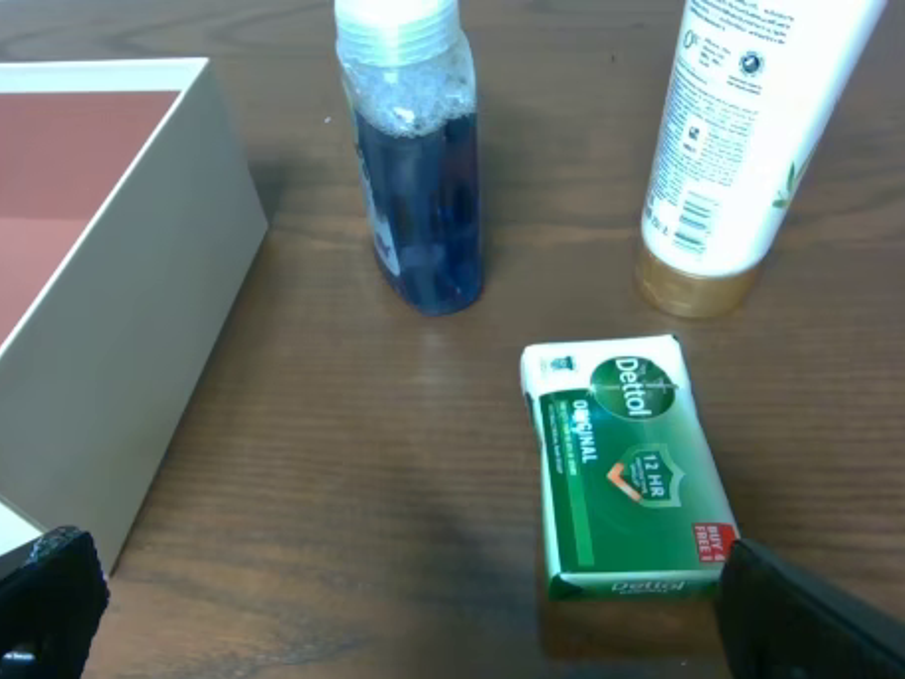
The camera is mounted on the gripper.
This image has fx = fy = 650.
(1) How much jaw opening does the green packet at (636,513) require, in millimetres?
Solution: ~50 mm.
